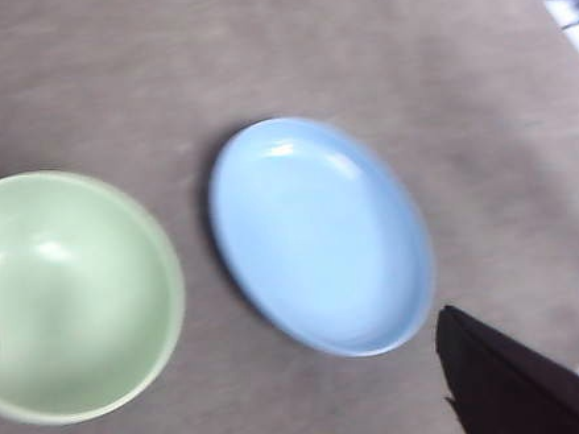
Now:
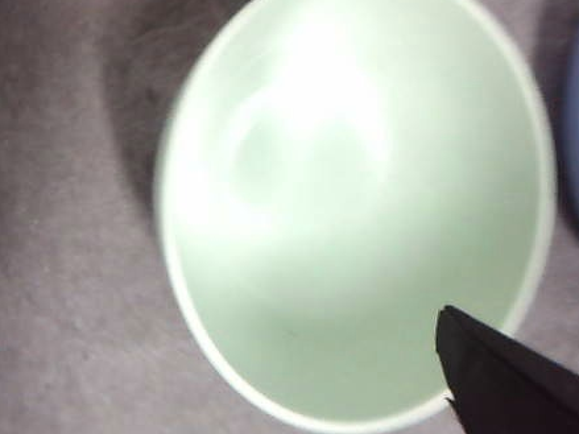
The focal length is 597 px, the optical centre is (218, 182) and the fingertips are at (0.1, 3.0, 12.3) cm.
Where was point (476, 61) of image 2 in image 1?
[124, 226]
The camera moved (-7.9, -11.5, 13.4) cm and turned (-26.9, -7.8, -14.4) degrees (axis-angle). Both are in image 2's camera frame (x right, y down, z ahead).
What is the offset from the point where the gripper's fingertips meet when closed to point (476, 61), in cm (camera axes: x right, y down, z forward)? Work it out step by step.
In image 1: (124, 226)
Lens distortion: small
Without the rotation = (124, 226) rotated by (26.9, 7.8, 14.4) degrees = (231, -81)
Parallax in x = 231 - 476 = -245 px
Pixels from centre = 231 - 218 = 13 px
Depth = (focal length · move right - pixels from centre · move ahead) / parallax = (597 · (-7.9) - 13 · 13.4) / (-245) = (-4716.3 - 174.2) / (-245) = -4890.5 / (-245) = 20.0 cm
Right of the camera = (x - centre x) · depth / focal length = (476 - 218) · 20.0 / 597 = 8.6 cm
Down from the camera = (y - centre y) · depth / focal length = (61 - 182) · 20.0 / 597 = -4.1 cm
From the fingertips = (right, down, depth) - fingertips = (8.6, -4.1, 20.0) - (0.1, 3.0, 12.3) = (8.5, -7.1, 7.7) cm
Would closing now pinch that exact spot? no
